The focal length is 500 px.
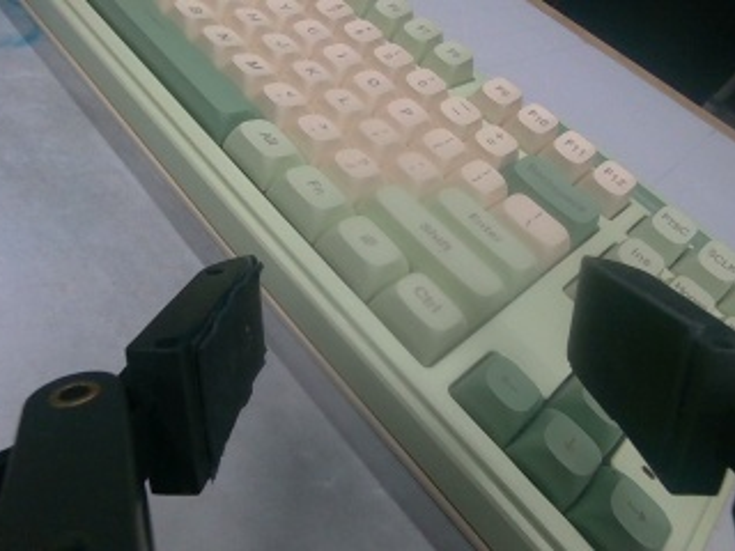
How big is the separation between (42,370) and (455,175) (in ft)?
0.43

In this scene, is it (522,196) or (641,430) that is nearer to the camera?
(641,430)

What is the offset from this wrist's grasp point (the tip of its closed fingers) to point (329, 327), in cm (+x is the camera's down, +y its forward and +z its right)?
(1.0, 2.0, -2.0)

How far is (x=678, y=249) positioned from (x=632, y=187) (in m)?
0.03

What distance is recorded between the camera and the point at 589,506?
0.11 meters

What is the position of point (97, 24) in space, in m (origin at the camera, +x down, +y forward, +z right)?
(-0.090, 0.176, -0.096)

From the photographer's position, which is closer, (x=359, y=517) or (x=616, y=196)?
(x=359, y=517)

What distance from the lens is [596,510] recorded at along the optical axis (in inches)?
4.28

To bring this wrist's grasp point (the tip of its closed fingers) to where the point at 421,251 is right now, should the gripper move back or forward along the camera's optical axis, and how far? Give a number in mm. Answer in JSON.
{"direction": "forward", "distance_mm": 31}

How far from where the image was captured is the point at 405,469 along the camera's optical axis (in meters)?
0.13

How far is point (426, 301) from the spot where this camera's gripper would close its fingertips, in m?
0.02

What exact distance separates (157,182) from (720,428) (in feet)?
0.53

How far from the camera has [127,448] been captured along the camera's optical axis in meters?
0.06

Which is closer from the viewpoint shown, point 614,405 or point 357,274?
point 614,405

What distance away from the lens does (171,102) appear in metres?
0.16

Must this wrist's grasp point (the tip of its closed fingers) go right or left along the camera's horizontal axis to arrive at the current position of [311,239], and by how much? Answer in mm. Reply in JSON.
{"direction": "left", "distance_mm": 26}

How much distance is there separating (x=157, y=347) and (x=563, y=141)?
17.2 centimetres

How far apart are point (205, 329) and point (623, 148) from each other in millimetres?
293

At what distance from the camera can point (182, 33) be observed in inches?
7.05

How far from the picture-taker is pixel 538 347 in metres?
0.14

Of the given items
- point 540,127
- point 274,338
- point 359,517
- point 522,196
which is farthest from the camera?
point 540,127

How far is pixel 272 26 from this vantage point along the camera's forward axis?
19.3 centimetres

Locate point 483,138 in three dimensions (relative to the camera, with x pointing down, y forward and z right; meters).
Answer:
(-0.050, 0.180, 0.042)

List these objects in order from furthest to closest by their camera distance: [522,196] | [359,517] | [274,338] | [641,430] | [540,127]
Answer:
[540,127], [522,196], [274,338], [359,517], [641,430]

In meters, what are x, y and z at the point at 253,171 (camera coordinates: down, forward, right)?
(-0.031, 0.149, -0.034)

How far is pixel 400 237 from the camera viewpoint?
14.3cm
